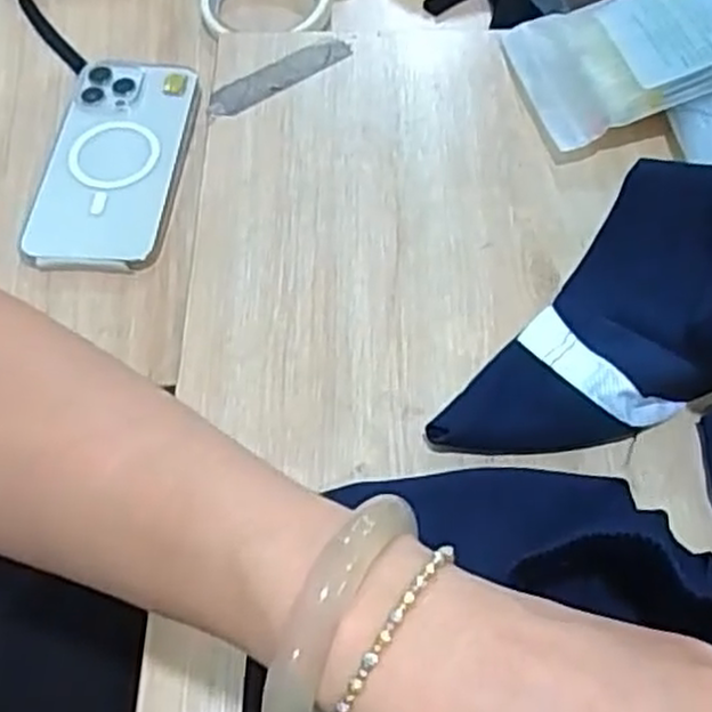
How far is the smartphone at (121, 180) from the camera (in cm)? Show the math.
Opposite edges: (142, 65), (81, 269)
Actual span parallel to the image plane ≈ 13.4 cm
Apparent span = √((142 − 81)² + (269 − 65)²) = 213 px
Focal length ≈ 820 px
Distance from the camera = focal length × actual span ÷ apparent span = 820 × 13.4 ÷ 213 = 51.6 cm
